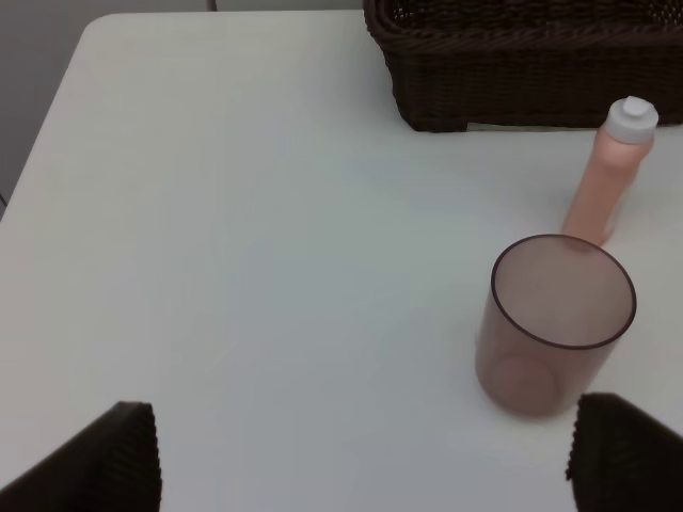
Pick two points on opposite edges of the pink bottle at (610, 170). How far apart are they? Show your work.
Physical span ≈ 3.1 cm
Edge pixels: (589, 160), (633, 181)
Span in pixels = √((633 - 589)² + (181 - 160)²) = 49 px
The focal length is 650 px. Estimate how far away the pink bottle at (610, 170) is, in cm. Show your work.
Depth = focal length · physical span / span in pixels = 650 · 3.1 / 49 = 41.1 cm
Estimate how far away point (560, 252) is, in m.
0.354
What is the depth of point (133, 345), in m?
0.424
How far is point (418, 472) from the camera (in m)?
0.364
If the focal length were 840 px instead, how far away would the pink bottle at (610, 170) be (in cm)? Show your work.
Depth = focal length · physical span / span in pixels = 840 · 3.1 / 49 = 53.1 cm
